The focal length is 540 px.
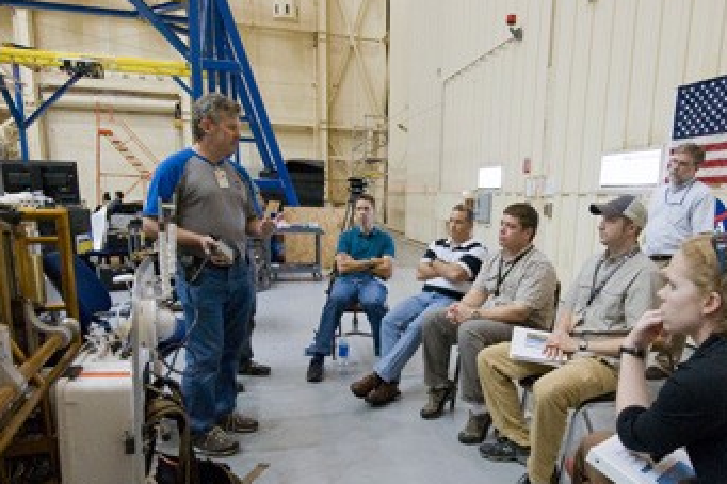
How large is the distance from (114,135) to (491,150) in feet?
27.2

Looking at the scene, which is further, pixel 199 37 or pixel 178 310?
pixel 199 37

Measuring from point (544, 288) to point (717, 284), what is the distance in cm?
172

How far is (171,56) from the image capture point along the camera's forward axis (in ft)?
39.5

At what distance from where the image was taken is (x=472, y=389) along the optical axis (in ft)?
8.91

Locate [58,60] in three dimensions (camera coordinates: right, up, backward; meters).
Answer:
(-3.89, 2.28, -7.72)

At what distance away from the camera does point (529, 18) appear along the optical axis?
5.88 metres

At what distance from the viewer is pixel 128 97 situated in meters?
11.7

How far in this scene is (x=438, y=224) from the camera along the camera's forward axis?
8.87 metres

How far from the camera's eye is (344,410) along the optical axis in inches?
120

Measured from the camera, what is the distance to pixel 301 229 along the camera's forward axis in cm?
663

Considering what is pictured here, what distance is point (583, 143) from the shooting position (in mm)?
4837

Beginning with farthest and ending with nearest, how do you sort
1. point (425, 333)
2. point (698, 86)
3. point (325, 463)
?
point (698, 86) → point (425, 333) → point (325, 463)

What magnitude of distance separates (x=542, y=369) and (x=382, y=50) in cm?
1176

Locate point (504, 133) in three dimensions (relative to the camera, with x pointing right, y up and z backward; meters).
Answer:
(1.72, 1.27, -6.49)

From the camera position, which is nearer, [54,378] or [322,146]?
[54,378]

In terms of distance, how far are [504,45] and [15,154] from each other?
9.41 metres

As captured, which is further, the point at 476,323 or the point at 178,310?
the point at 178,310

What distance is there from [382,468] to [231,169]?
1.62 metres

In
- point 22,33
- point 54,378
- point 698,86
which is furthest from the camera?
point 22,33

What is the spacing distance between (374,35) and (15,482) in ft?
41.3

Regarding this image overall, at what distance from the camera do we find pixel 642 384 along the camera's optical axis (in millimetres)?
1271

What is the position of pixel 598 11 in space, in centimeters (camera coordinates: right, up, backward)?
(206, 197, -473)
